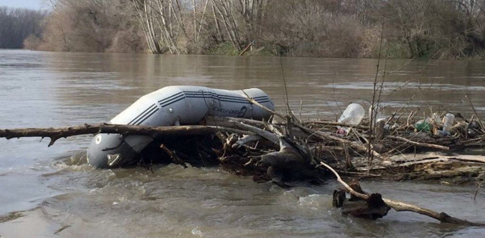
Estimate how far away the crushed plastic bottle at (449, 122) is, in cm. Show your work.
Edge pixels: (450, 113), (445, 132)
Real size ≈ 26.4 cm
Size in the image = √((450 - 445)² + (132 - 113)²) = 20 px
Focal length ≈ 620 px
Depth = focal length · real size / size in the image = 620 · 26.4 / 20 = 818.4 cm
